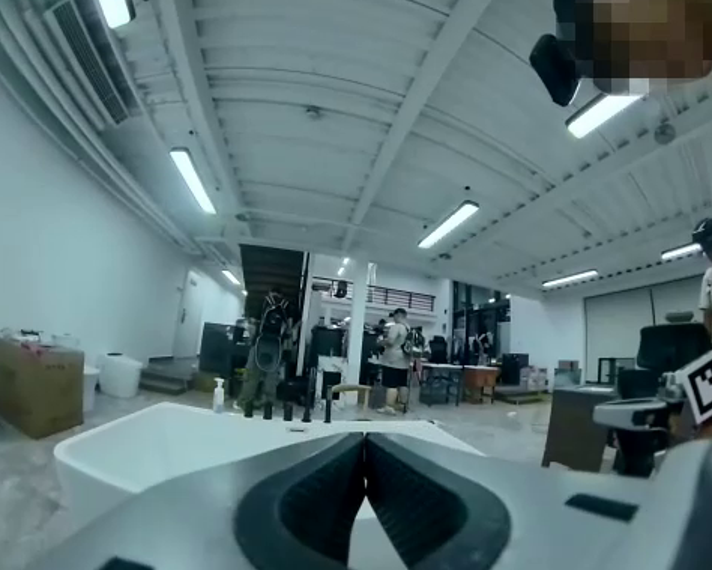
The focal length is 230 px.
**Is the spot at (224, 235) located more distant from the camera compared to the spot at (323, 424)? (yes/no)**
Yes.

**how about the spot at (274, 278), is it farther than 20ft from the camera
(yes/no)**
No.

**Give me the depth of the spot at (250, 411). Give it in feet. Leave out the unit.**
3.1

